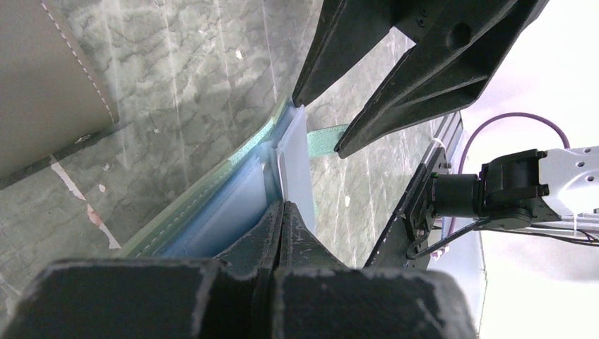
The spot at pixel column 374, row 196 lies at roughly 33 centimetres from the camera.
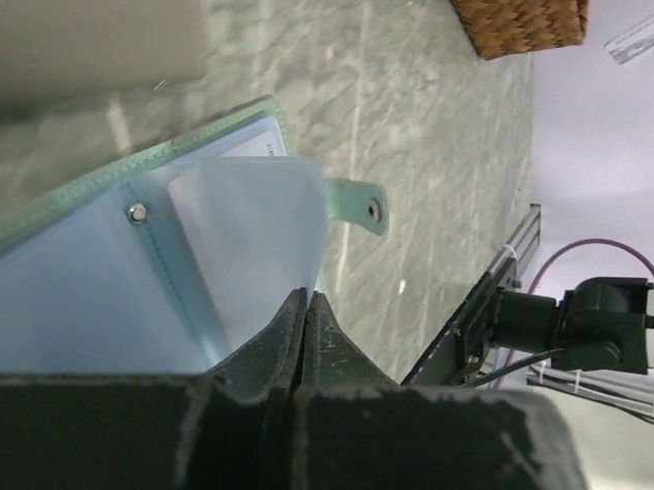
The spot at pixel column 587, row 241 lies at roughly 68 centimetres from the camera.
